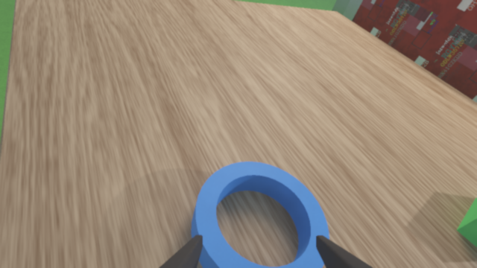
In the pointing direction, the distance still to close between the jaws and the roll of tape seen at [270, 187] is 11.3 centimeters.
Lining the jaws up with the roll of tape seen at [270, 187] requires a translation of 1.7 centimeters to the right and 0.3 centimeters up.
The straight-line distance between the gripper tips and the spot at [422, 221] is 23.6 centimeters.
The spot at [255, 211] is at a depth of 23.2 centimeters.
The approach depth from the fingertips to the spot at [62, 217] is about 5.9 centimeters.
The off-center distance of the spot at [62, 217] from the gripper centerline is 13.7 centimeters to the left.
